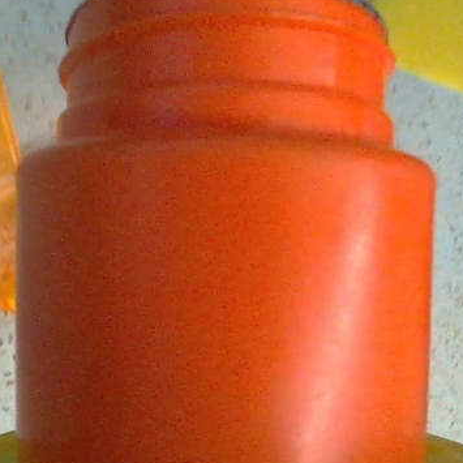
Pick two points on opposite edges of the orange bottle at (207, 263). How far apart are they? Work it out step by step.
True size ≈ 4.7 cm
Edge pixels: (18, 263), (432, 263)
Apparent size = 432 - 18 = 414 px
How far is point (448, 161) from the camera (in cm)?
29.6
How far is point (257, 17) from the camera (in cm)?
4.9
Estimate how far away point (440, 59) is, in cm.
11.5
